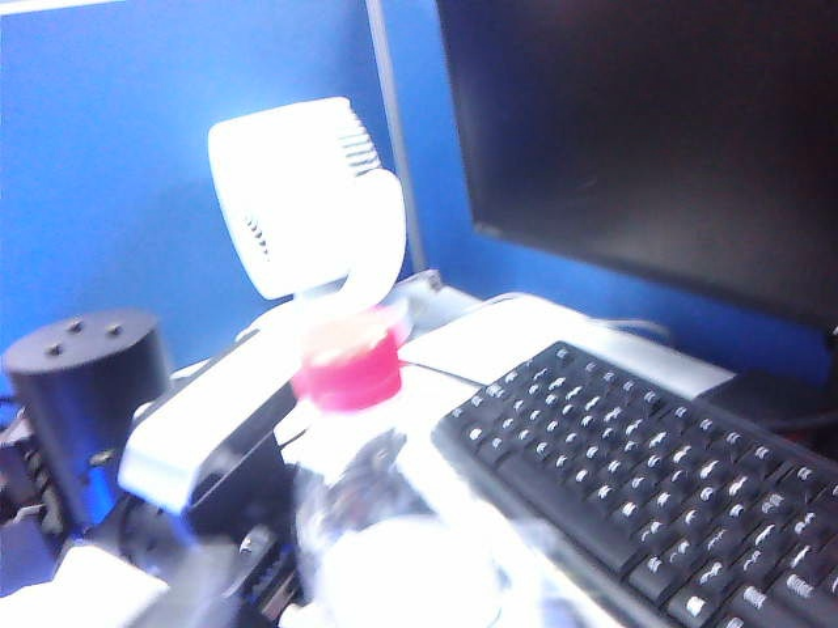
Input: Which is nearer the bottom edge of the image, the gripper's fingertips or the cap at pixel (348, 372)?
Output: The gripper's fingertips.
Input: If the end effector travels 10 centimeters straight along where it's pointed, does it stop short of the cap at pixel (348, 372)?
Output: No.
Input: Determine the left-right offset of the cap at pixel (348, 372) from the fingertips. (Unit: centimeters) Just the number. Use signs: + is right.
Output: -1.4
